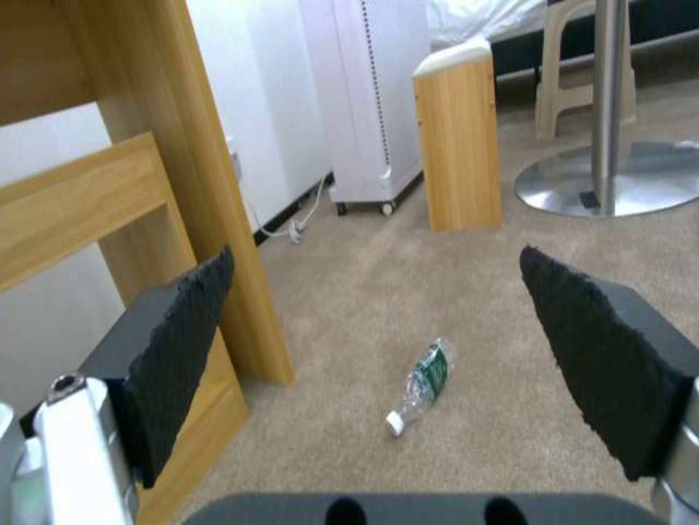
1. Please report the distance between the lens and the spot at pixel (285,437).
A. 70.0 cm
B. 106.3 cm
A
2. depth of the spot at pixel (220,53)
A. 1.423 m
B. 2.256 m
A
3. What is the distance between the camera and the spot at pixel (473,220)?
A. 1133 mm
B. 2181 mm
A
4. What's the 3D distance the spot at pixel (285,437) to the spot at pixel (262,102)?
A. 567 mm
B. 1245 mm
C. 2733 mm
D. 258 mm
B
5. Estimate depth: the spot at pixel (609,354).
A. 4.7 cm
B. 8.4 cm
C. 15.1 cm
B
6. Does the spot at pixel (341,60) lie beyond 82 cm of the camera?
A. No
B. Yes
B
